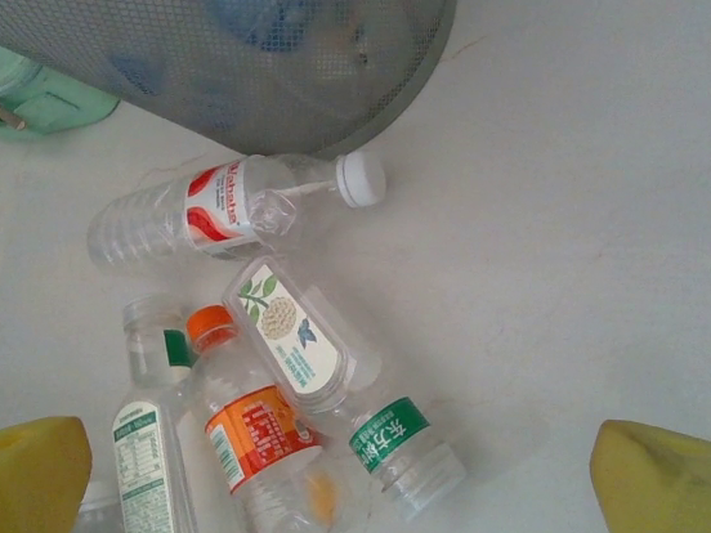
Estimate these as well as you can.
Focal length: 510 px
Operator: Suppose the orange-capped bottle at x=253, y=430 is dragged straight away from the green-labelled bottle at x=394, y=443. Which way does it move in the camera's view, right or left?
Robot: left
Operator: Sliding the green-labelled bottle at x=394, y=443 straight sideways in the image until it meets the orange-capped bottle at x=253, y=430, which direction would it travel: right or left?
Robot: left
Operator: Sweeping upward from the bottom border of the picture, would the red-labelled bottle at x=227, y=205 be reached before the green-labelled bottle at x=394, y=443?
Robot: no
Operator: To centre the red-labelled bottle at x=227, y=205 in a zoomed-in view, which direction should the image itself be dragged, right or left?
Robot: right
